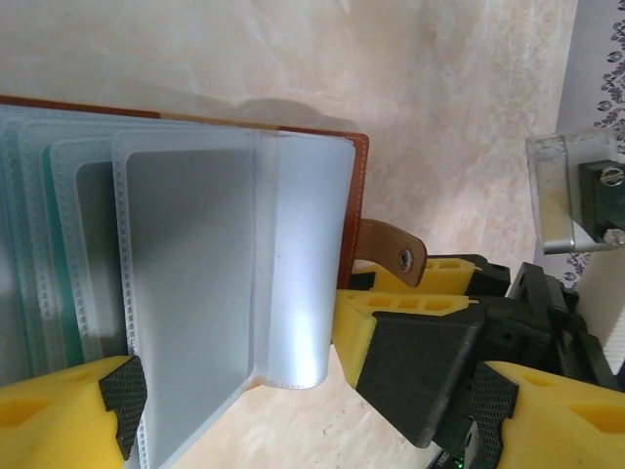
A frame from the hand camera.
<question>For the surface at (x=552, y=208) and the surface at (x=204, y=153), whose distance to the camera is larger?</question>
<answer>surface at (x=552, y=208)</answer>
<question>Can you tell if the surface at (x=49, y=406) is more than 120 mm away from the camera?</question>
<answer>no</answer>
<question>Which of these is closer to the viewer: the surface at (x=132, y=208) or the surface at (x=241, y=197)?</question>
<answer>surface at (x=132, y=208)</answer>
<question>How do the surface at (x=465, y=381) and the surface at (x=508, y=375) compare, which is closer to the camera?</question>
<answer>surface at (x=508, y=375)</answer>
<question>Taking depth into account, what's the distance between the surface at (x=204, y=153) and the surface at (x=132, y=208), in mm? Digits only.</question>
<answer>26</answer>
<question>I'm wondering how far the surface at (x=508, y=375) is from the surface at (x=241, y=197). (in mm) Digits only.</question>
<answer>85</answer>
